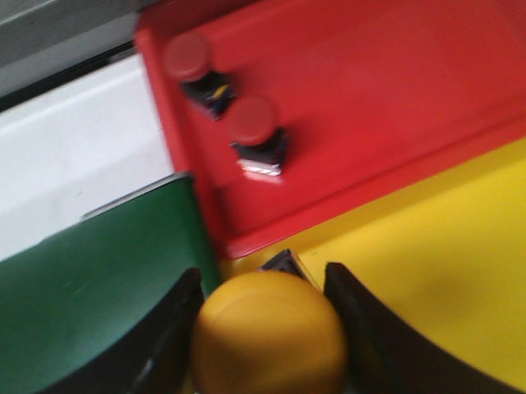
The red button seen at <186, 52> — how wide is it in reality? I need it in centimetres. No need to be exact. Roughly 4 centimeters
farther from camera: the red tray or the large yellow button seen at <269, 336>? The red tray
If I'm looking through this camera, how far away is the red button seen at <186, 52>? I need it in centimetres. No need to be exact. Roughly 31 centimeters
